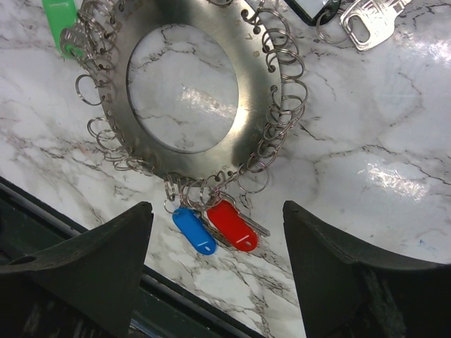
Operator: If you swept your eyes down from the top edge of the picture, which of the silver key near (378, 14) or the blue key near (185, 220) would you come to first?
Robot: the silver key
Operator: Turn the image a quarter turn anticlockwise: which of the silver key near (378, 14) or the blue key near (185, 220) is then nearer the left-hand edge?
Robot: the silver key
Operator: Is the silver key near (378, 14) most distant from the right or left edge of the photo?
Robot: left
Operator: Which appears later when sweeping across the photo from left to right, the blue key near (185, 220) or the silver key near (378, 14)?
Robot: the silver key
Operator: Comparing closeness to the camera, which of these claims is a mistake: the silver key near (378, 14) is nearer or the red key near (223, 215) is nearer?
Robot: the red key is nearer
